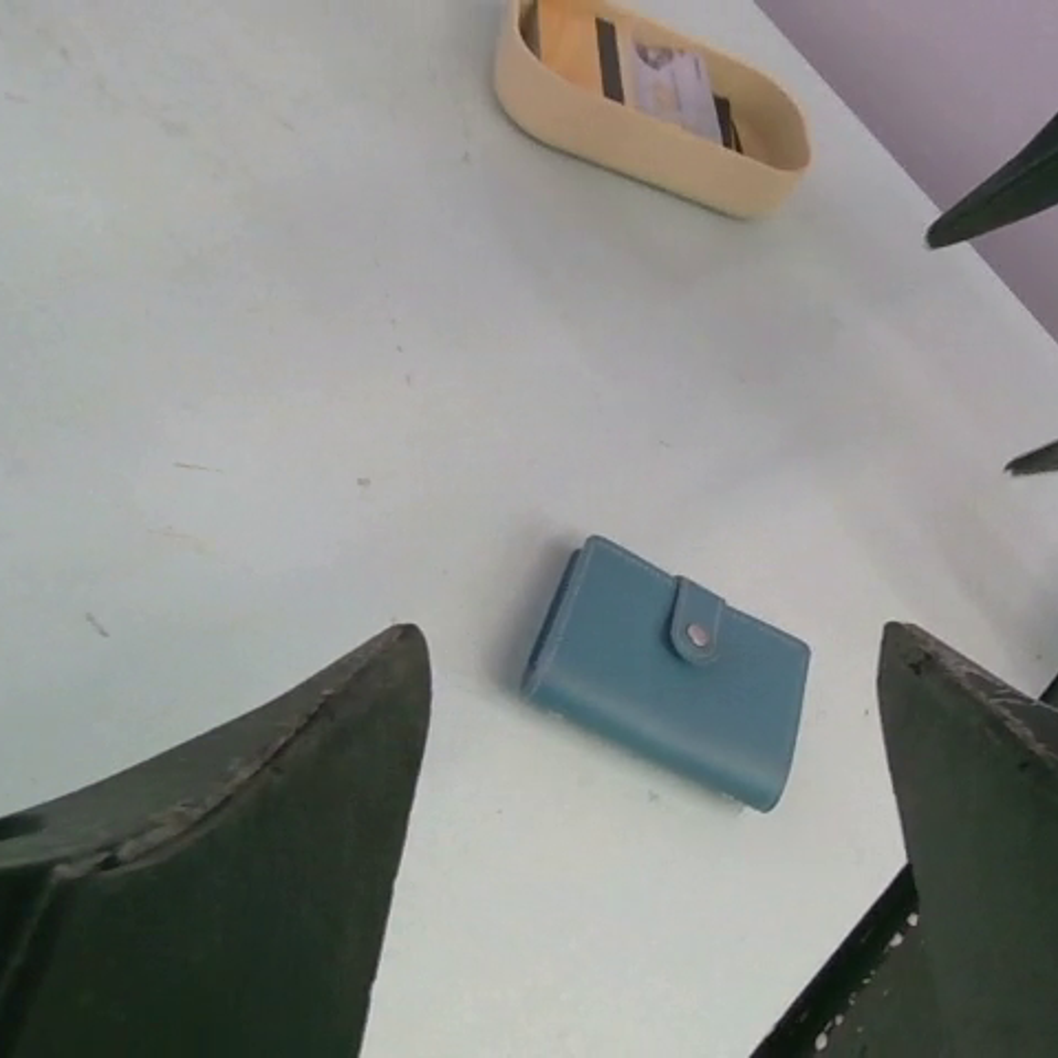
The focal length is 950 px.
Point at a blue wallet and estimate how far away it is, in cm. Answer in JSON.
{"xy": [673, 673], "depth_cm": 35.4}
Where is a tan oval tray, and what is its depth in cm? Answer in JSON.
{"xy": [589, 126], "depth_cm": 50.2}
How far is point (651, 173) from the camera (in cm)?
53.0
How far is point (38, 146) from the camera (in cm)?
36.7
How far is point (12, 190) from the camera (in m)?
0.352
